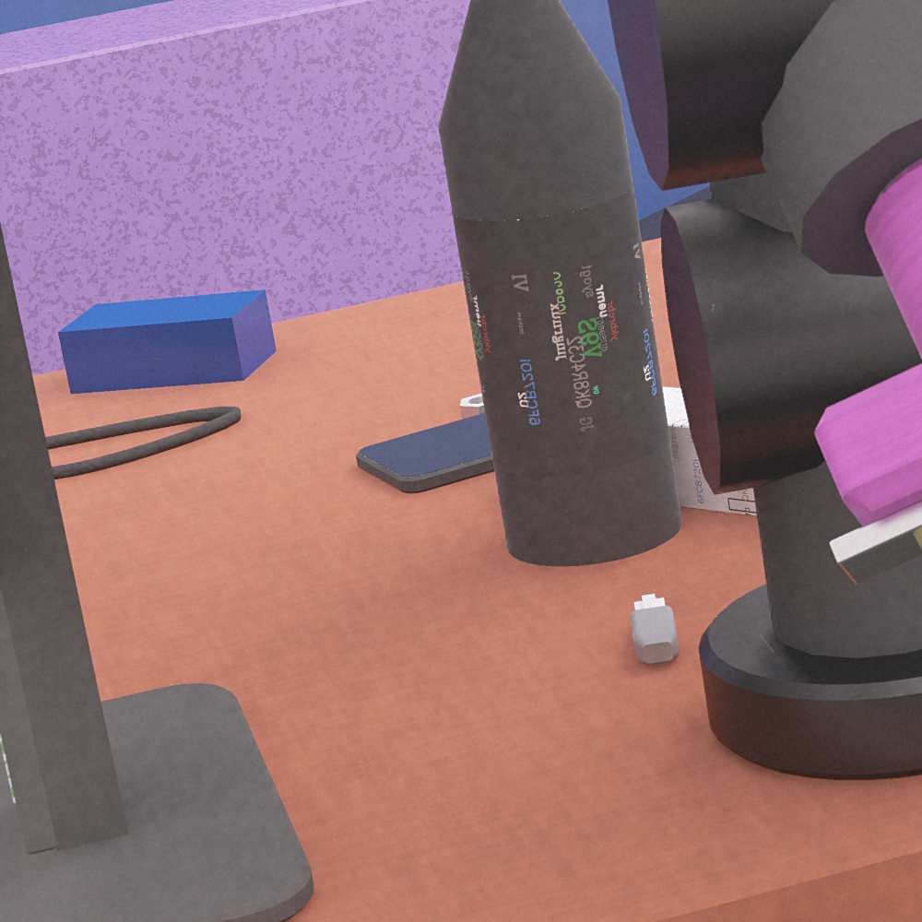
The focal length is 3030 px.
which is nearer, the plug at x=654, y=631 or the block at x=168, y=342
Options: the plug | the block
the plug
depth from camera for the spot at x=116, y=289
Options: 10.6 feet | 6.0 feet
10.6 feet
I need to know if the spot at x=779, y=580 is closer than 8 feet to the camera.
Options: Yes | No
Yes
